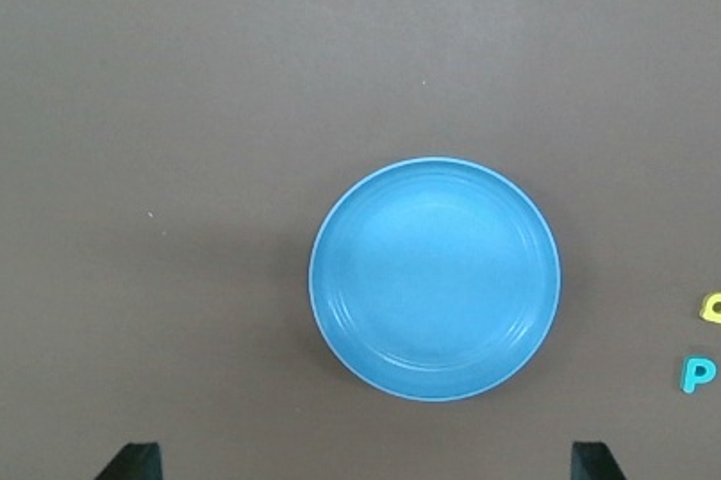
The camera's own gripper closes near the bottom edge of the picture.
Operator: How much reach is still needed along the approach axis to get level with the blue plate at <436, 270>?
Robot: about 15.7 inches
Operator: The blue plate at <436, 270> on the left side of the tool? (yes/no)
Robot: no
